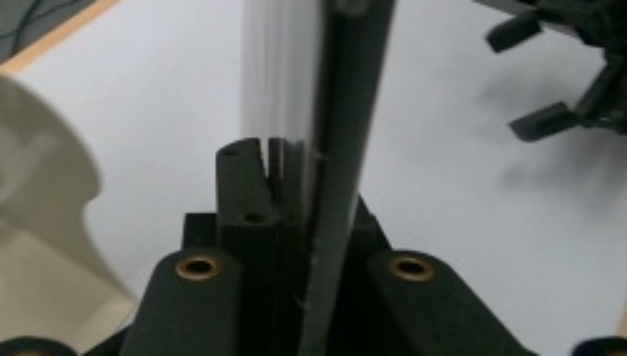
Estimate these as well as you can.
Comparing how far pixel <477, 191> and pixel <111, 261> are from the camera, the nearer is pixel <111, 261>.
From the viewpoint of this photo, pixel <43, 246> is 358 mm away.
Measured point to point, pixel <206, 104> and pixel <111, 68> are 100 mm apart.
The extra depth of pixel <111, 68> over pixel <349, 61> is 429 mm.
